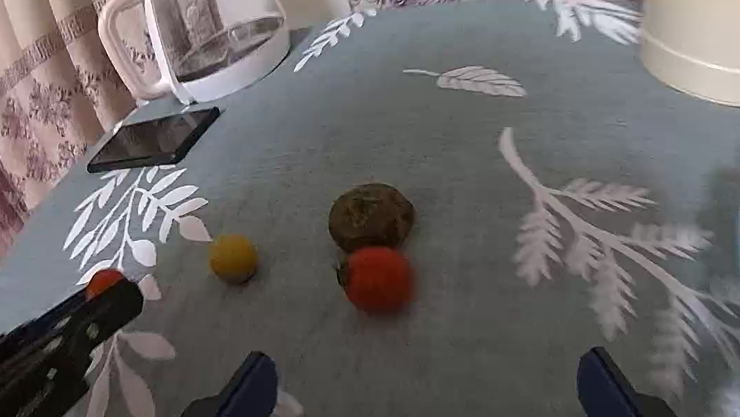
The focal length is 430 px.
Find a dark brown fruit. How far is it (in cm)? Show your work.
Location: (367, 215)
Edges: (328, 221), (414, 211)
Apparent size = sqrt((414 - 328)**2 + (221 - 211)**2) = 87 px
Real size ~ 4.3 cm
Distance from the camera = focal length * real size / apparent size = 430 * 4.3 / 87 = 21.3 cm
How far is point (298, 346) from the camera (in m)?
0.178
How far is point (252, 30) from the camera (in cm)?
40.4
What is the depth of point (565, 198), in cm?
20.6
